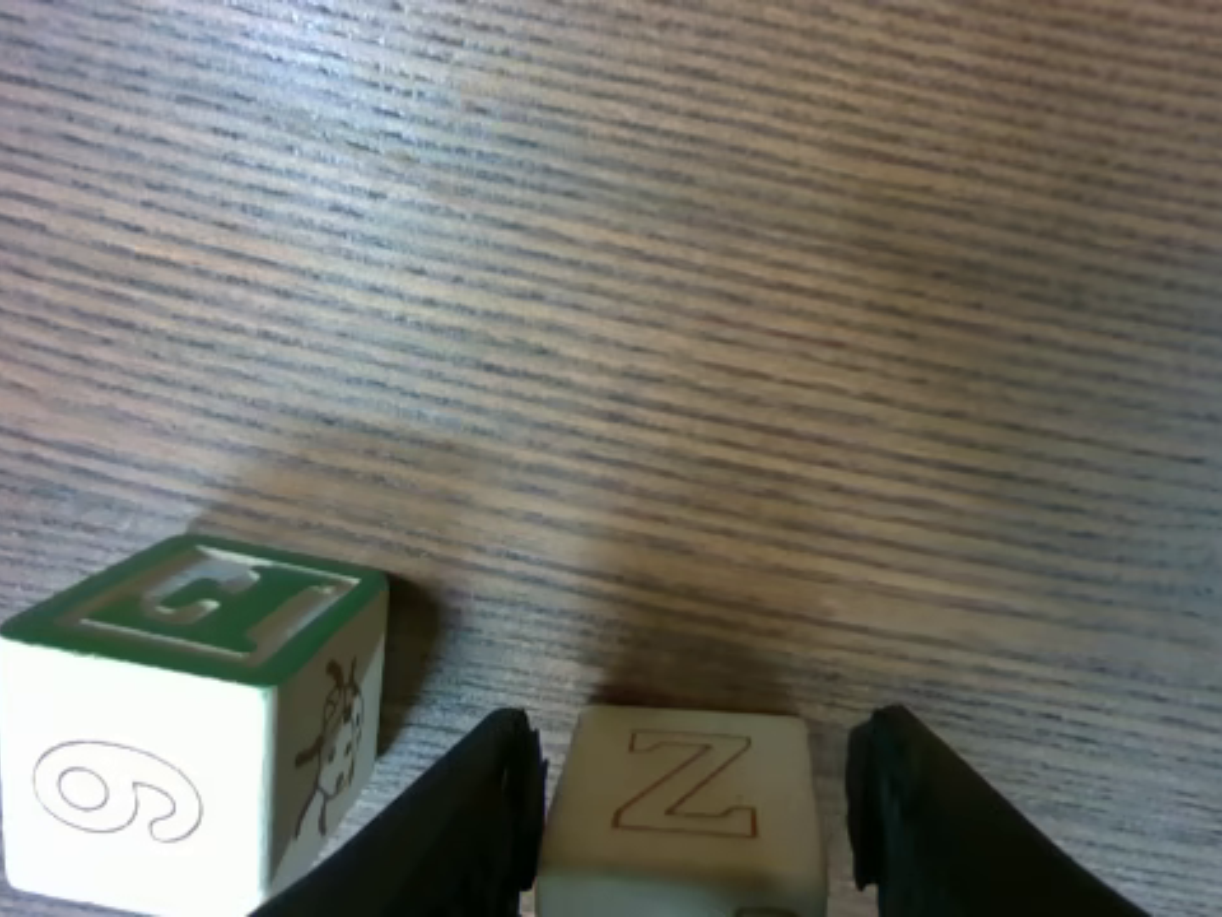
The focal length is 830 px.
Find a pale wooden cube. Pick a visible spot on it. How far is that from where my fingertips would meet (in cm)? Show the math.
Where the fingertips would meet: pixel (700, 754), depth ~ 9.5 cm
Pale wooden cube: pixel (686, 839), depth ~ 8.5 cm
Ahead = object depth - fingertip depth = 8.5 - 9.5 = -1.0 cm
Right of the fingertips ~ -0.1 cm
Down from the fingertips ~ 0.5 cm
Distance = sqrt(ahead**2 + right**2 + down**2) = sqrt((-1.0)**2 + (-0.1)**2 + 0.5**2) = 1.1 cm
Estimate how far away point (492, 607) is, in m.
0.109
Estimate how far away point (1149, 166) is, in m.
0.092
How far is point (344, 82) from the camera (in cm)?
9.3
